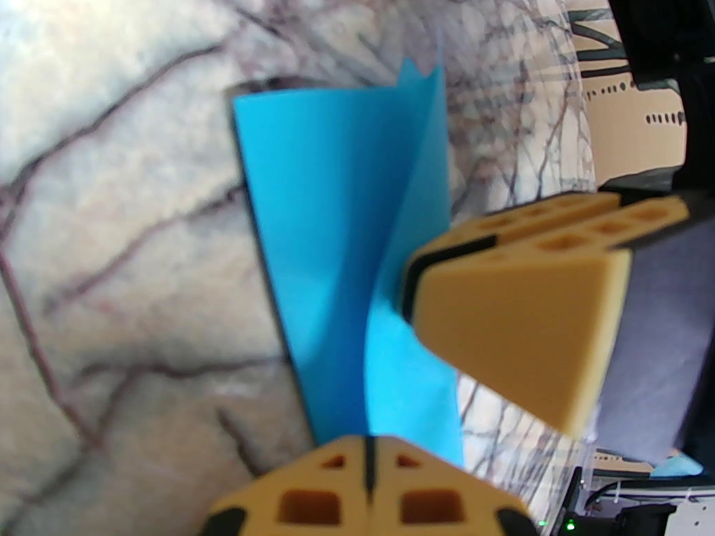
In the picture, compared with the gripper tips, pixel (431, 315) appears higher.
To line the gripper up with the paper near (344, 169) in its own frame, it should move 0.001 m to the right and 0.047 m up.
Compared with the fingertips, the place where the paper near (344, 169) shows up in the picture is higher.
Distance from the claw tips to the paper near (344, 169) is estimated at 0.059 m.
